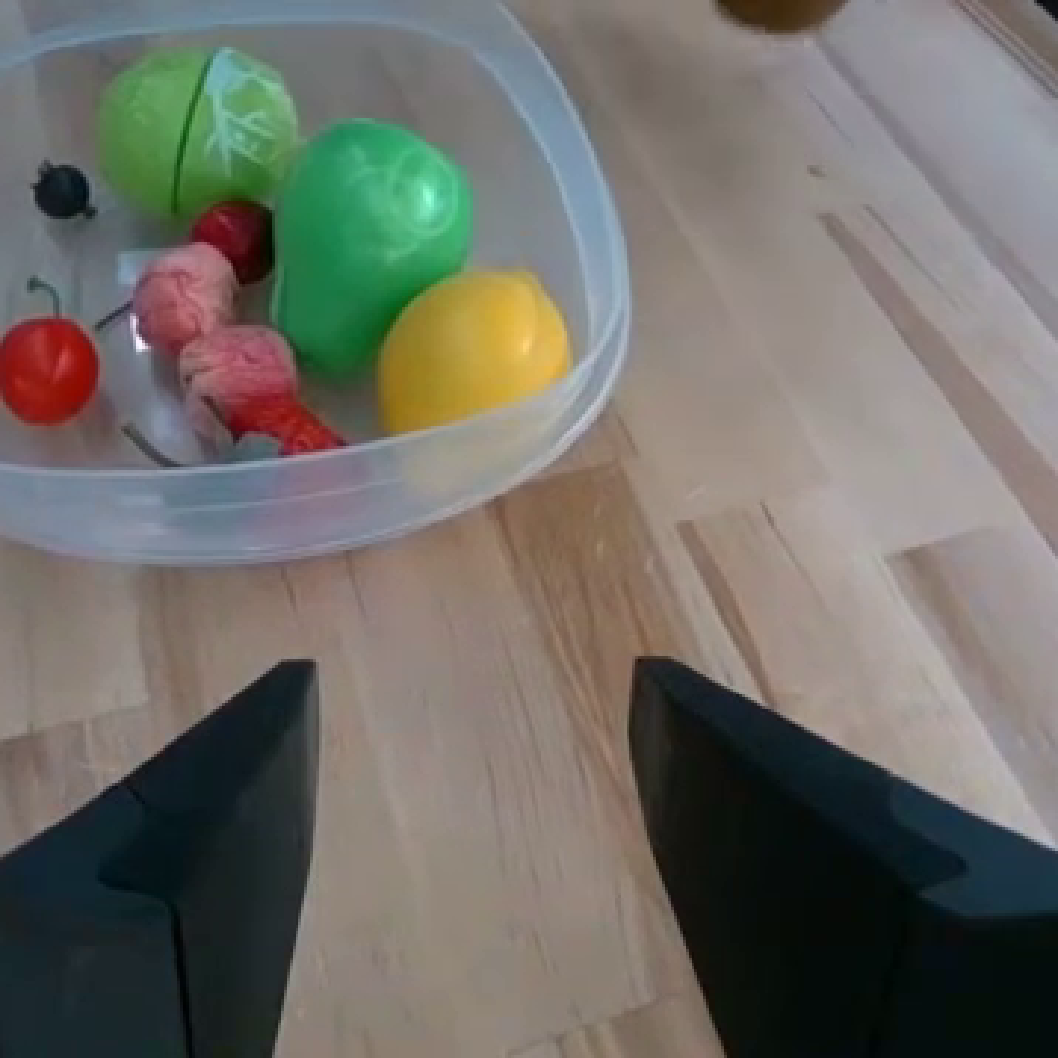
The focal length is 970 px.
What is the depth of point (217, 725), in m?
0.09
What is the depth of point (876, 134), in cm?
32.0
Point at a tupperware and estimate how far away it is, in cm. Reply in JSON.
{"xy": [158, 512], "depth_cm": 18.6}
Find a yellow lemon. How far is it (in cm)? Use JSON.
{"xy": [474, 353], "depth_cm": 21.3}
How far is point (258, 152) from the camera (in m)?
0.25
